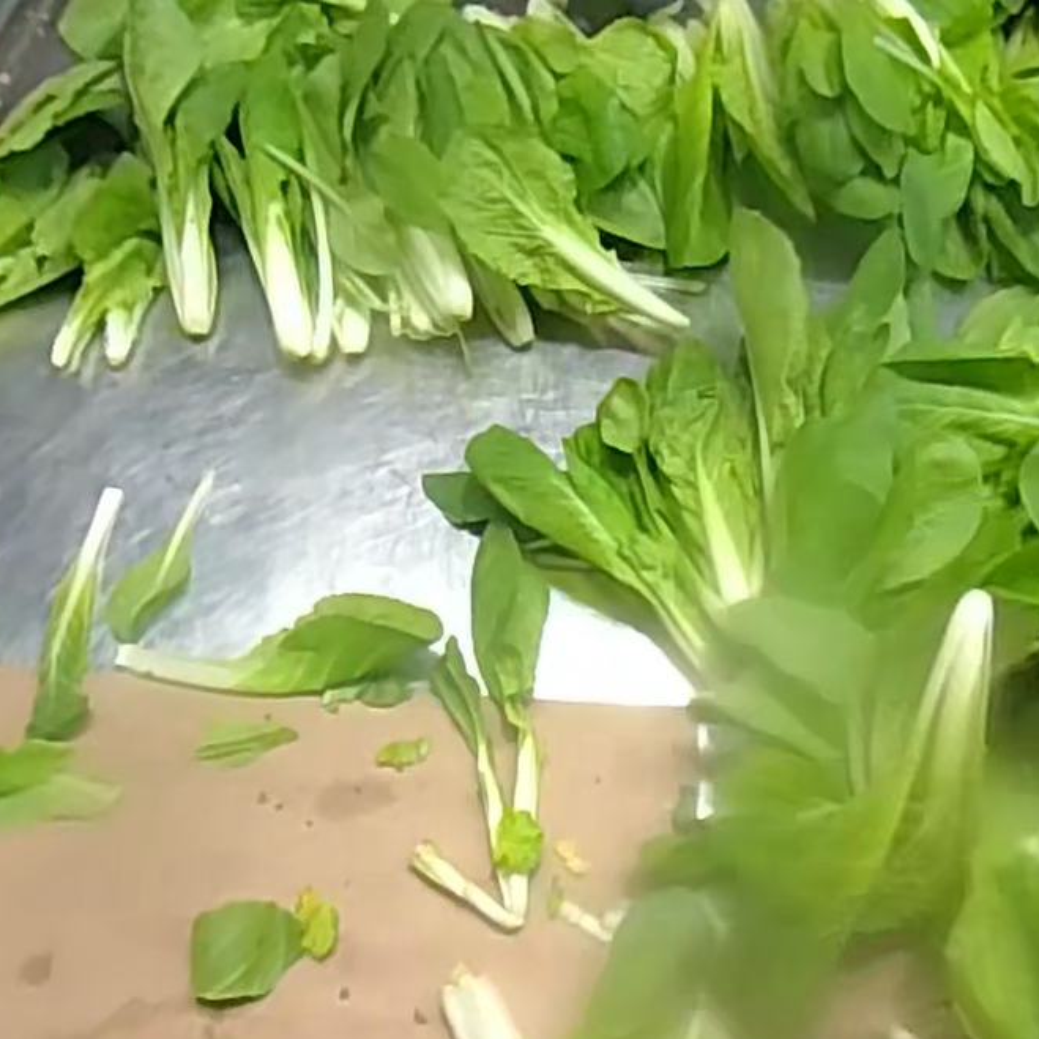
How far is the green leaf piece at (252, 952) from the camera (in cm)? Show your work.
Endpoints: (189, 952), (301, 952)
Physical size: about 4.3 cm
Size in the image = 301 - 189 = 112 px
Focal length: about 1140 px
Depth = focal length * physical size / size in the image = 1140 * 4.3 / 112 = 43.8 cm
